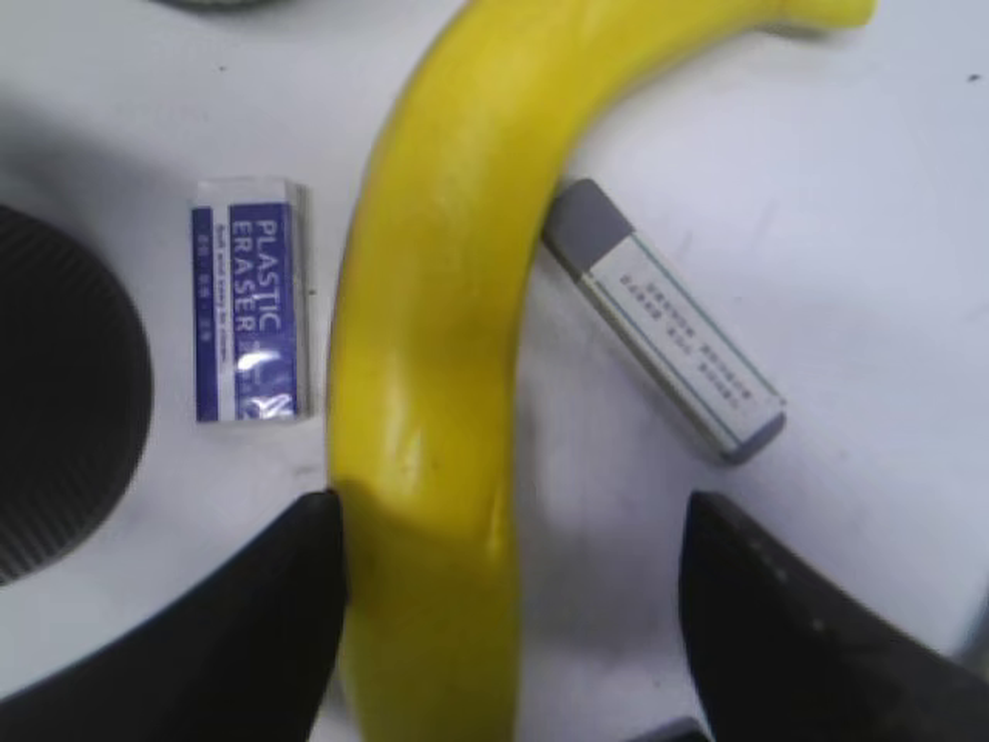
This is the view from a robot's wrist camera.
1. Using screen coordinates where y increases downward, is the dy needed to move a cursor from the banana to the eraser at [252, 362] positive or negative?
positive
2. From the camera's view, to catch the banana before it topples sideways into the eraser, put the support on its left or right side?
left
3. Which side edge, left or right, could the eraser reach with the shorter sideways trip?
left
